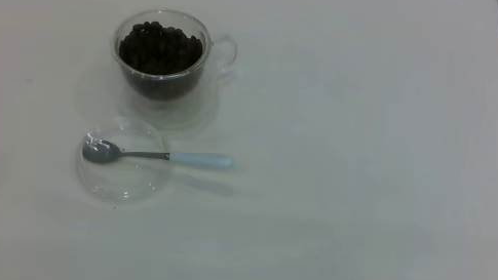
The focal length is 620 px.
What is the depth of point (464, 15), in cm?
69.5
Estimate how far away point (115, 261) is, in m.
0.51
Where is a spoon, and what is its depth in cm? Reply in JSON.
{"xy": [97, 151], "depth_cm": 57.0}
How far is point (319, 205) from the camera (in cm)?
55.3
